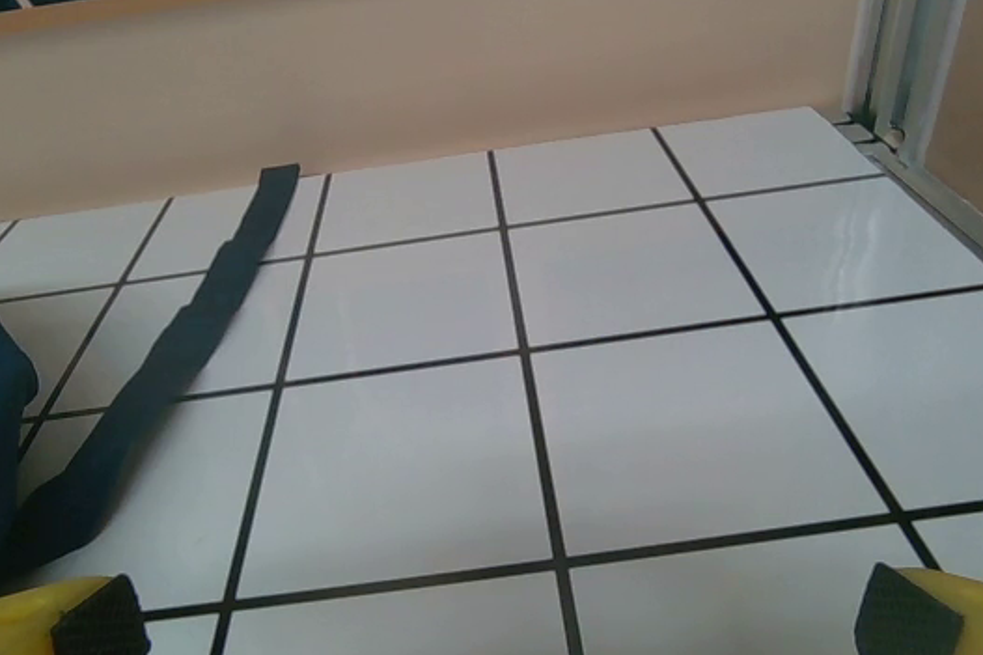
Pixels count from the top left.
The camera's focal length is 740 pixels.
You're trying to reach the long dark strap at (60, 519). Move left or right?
My answer: left.
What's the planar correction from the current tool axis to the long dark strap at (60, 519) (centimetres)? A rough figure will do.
The gripper should go 14 cm to the left and 9 cm down.
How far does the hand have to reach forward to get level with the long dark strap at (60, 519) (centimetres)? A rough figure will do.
That'd be 12 cm.
